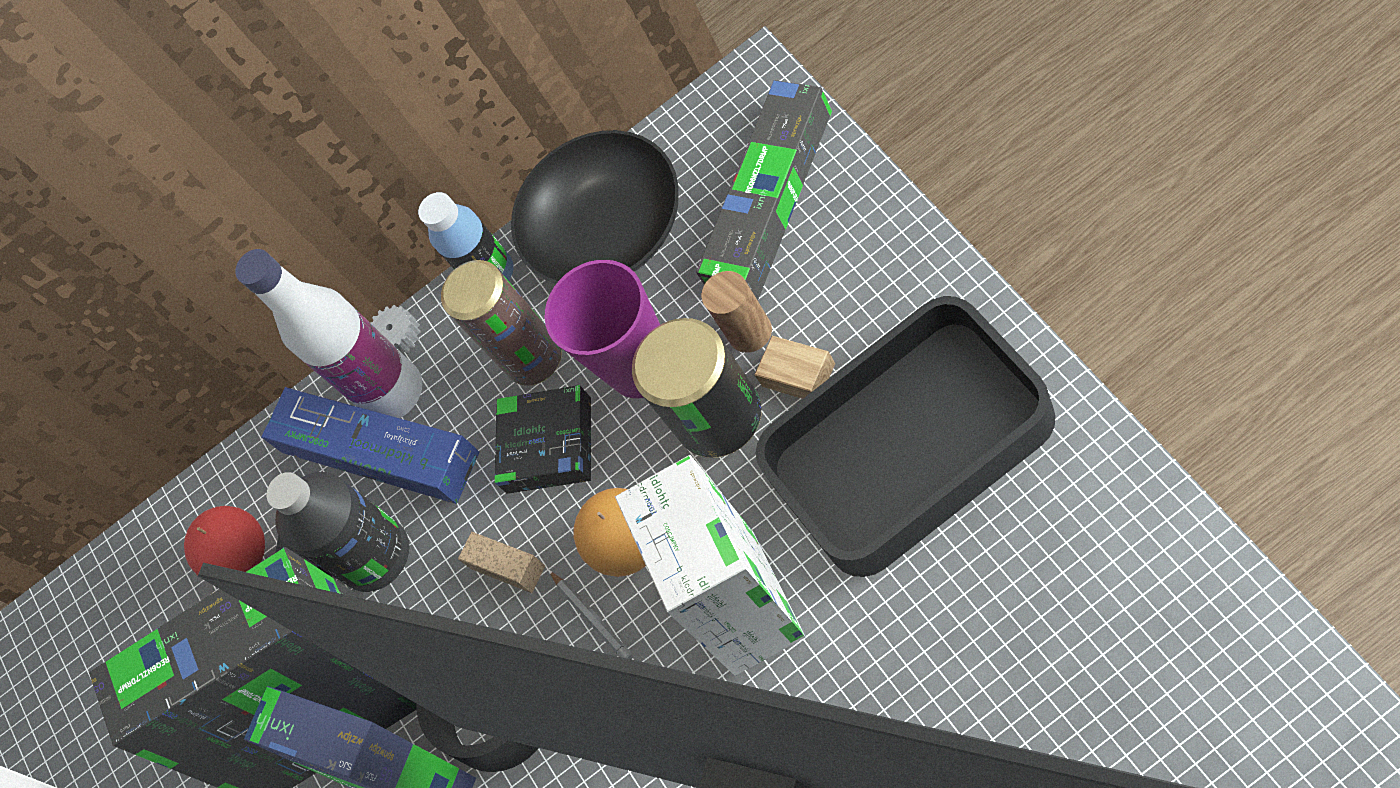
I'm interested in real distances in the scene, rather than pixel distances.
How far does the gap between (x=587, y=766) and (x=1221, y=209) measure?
123.8 cm

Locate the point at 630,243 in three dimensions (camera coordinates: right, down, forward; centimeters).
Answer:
(-6.0, -13.0, 153.1)

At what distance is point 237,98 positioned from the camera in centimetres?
168.0

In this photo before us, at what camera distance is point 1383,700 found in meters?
1.194

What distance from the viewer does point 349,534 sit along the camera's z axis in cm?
139.2

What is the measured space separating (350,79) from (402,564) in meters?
0.533

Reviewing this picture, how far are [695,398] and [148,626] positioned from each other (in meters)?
0.546

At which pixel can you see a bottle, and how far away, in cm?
(338,529), 138.1 cm

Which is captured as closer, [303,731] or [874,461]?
[303,731]

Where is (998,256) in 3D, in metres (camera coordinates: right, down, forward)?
(0.382, -0.176, 2.275)

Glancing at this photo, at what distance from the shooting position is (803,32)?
2517 millimetres

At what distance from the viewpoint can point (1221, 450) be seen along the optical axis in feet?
6.826

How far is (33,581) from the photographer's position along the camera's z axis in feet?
6.596

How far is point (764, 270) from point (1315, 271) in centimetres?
95.7

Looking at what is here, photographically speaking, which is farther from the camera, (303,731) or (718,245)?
(718,245)

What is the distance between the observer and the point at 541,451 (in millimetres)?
1445

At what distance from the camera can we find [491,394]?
1516mm

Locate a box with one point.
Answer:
[501, 562]

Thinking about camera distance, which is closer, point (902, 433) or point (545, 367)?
point (902, 433)
